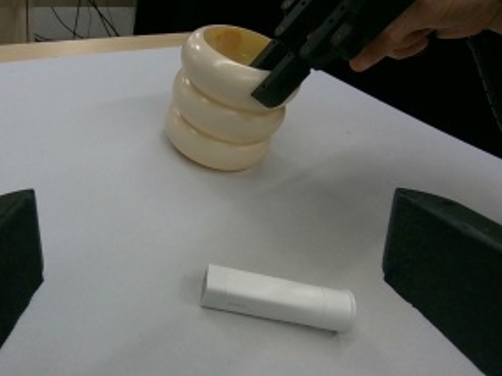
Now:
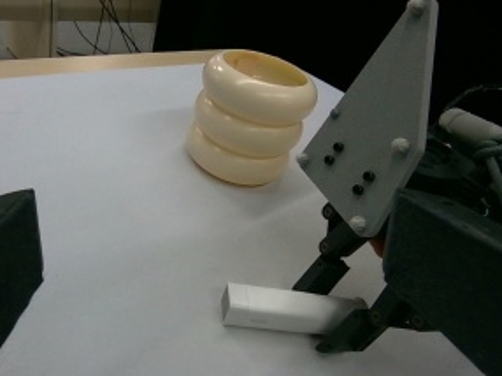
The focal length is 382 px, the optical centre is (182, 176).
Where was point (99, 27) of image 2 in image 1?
[77, 12]
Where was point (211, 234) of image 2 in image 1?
[191, 222]
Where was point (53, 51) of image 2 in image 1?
[31, 38]
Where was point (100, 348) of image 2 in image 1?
[74, 349]
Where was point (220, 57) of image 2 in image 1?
[199, 34]
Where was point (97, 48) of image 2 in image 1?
[76, 34]
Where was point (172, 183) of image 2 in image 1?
[150, 171]
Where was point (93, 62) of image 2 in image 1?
[66, 47]
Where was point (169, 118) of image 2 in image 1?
[146, 103]
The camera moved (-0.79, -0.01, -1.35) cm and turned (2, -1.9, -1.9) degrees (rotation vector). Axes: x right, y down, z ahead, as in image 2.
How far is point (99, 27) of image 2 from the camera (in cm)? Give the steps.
In image 1: (77, 12)
Lens distortion: small
With the camera's turn undone = (77, 12) rotated by (-2, 1.9, 1.9) degrees = (97, 26)
Shift in x = 97 - 99 = -2 px, too small to triangulate
Estimated depth ≈ 185.0 cm
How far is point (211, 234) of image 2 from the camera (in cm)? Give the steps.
In image 1: (191, 222)
Lens distortion: small
With the camera's turn undone = (191, 222) rotated by (-2, 1.9, 1.9) degrees = (202, 236)
Shift in x = 202 - 211 = -9 px, too small to triangulate
Estimated depth ≈ 30.0 cm
